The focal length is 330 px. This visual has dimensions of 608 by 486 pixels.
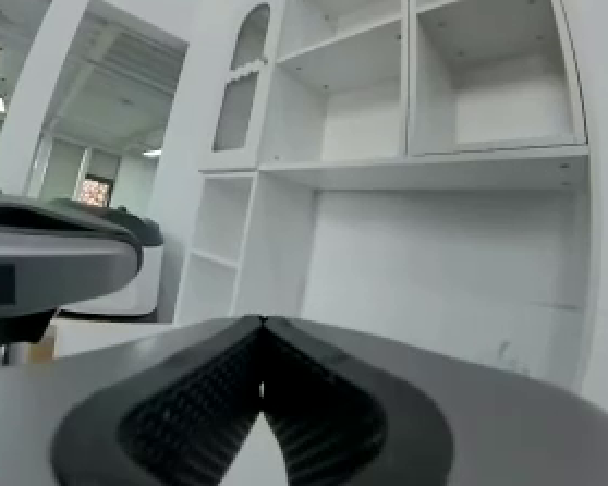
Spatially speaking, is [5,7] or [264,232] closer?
[264,232]

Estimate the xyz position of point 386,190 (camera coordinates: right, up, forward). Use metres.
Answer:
(0.226, 0.137, 0.880)

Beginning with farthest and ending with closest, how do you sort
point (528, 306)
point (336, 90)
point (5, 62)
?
point (5, 62) > point (336, 90) > point (528, 306)

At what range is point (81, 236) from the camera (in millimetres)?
132

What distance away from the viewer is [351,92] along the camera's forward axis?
37.63 inches

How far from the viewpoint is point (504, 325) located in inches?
26.30

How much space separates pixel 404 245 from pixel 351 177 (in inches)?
9.03

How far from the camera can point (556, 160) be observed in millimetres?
422

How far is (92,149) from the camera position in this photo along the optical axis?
5.732 meters

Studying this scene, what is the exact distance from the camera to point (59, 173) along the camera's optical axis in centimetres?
543.3

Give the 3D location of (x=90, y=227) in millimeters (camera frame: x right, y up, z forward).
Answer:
(-102, 4, 140)

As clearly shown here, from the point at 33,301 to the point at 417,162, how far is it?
561 millimetres

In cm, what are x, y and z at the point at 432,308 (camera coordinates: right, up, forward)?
(30.2, -16.0, 77.9)

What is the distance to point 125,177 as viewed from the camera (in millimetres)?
6225

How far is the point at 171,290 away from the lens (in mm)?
1618

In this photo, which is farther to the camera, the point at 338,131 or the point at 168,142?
the point at 168,142

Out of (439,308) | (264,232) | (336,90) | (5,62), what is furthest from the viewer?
(5,62)

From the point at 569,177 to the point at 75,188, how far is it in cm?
734.9

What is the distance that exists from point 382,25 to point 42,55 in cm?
193.7

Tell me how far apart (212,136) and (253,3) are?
1.672 ft

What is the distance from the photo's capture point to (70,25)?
1.411 metres

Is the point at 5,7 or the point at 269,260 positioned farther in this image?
the point at 5,7

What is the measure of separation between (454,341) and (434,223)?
0.275m
